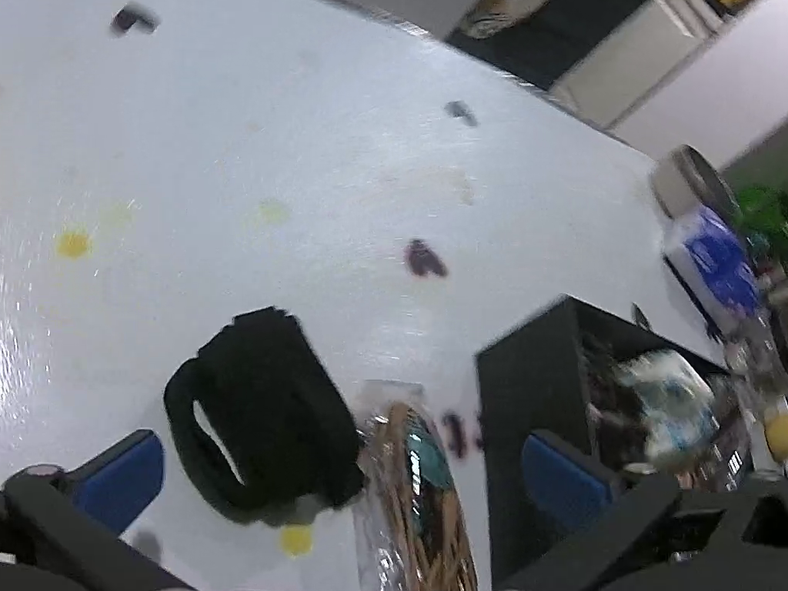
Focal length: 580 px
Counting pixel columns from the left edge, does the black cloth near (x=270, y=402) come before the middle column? Yes.
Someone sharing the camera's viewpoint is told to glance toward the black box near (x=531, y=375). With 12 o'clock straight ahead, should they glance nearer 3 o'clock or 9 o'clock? 3 o'clock.
